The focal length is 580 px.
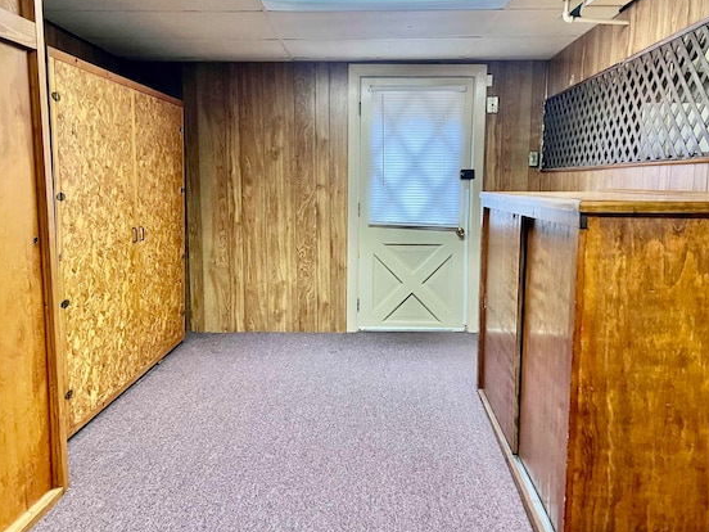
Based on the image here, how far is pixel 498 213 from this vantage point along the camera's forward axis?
282cm

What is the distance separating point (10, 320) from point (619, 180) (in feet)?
9.59

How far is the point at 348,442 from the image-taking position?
8.89 ft

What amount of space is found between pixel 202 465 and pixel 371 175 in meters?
2.77

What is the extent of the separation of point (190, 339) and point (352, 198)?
1701 mm

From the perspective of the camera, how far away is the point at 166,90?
15.0 feet

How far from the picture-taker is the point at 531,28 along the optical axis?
138 inches

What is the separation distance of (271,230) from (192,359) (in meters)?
1.23

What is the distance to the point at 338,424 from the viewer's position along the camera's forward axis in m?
2.91

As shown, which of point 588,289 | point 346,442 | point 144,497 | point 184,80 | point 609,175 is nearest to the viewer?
point 588,289

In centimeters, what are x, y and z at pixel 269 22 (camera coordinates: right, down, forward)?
(-50, -142, 336)

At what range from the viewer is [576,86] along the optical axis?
377 cm

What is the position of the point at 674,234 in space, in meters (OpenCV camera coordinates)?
(0.83, -0.08, 1.51)

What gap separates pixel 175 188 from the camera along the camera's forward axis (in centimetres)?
415

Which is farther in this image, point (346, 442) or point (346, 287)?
point (346, 287)

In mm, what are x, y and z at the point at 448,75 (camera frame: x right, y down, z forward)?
(728, -1473, 4484)

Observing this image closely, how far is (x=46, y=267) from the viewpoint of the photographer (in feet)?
7.06

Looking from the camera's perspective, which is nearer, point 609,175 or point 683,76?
point 683,76

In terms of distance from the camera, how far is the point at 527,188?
4627mm

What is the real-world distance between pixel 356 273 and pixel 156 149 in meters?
1.83

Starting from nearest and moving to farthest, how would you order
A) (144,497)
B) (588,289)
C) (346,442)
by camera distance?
1. (588,289)
2. (144,497)
3. (346,442)

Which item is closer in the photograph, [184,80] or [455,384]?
[455,384]

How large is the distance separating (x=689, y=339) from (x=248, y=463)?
1.78 meters
